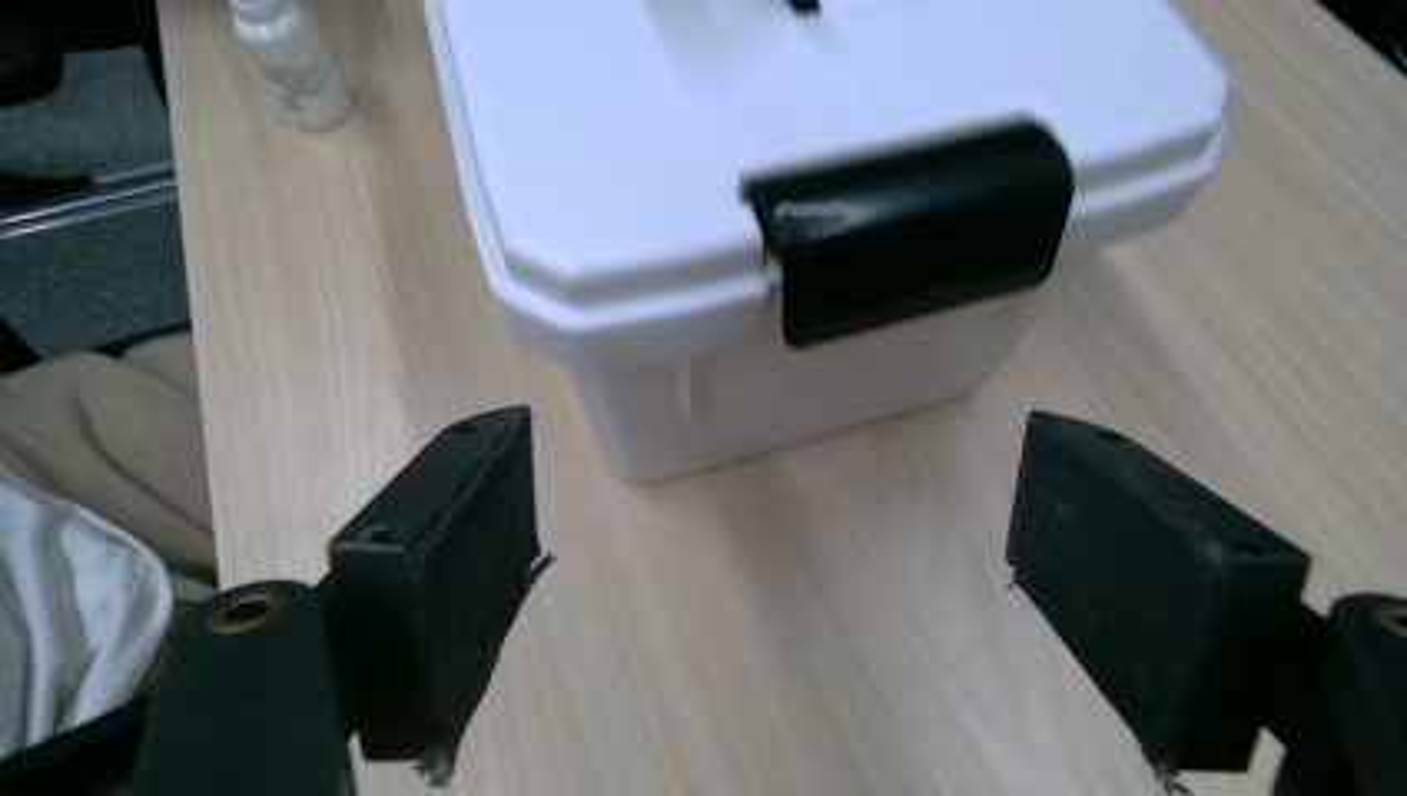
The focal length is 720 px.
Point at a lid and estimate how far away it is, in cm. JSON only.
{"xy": [632, 104], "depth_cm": 15.5}
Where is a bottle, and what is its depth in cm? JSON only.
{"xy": [277, 48], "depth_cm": 30.7}
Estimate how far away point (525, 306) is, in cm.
14.5
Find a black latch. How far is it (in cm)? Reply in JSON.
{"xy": [917, 230], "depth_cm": 14.6}
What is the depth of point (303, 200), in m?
0.329
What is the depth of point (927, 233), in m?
0.147
